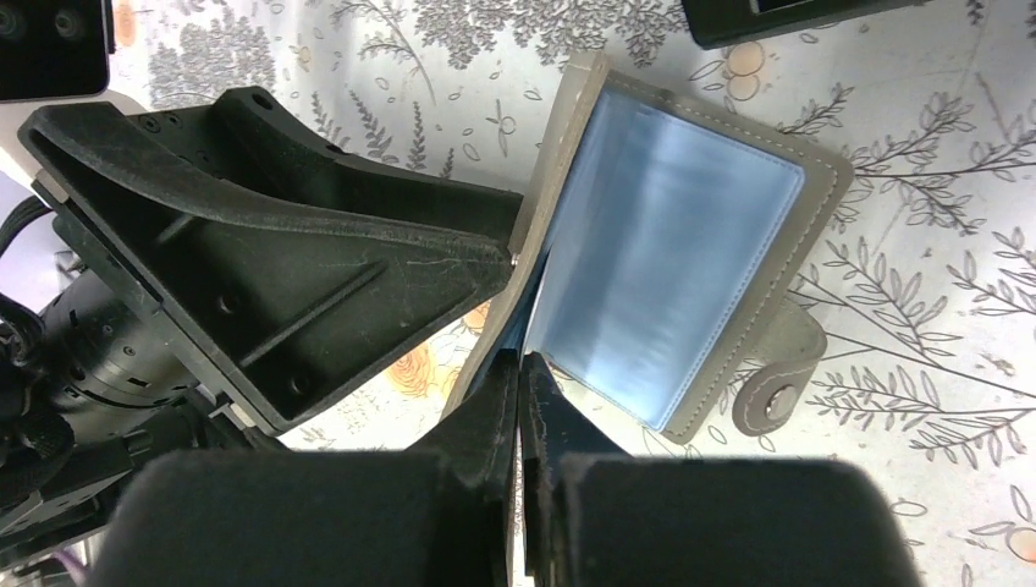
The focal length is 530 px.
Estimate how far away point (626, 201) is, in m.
0.170
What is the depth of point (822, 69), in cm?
14.1
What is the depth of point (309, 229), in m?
0.137
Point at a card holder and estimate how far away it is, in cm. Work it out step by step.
Location: (681, 201)
Edge pixels: (515, 230), (825, 340)
Size in the image = √((825 - 515)² + (340 - 230)²) = 329 px
Physical size ≈ 9.6 cm
Distance = focal length · physical size / size in the image = 530 · 9.6 / 329 = 15.5 cm
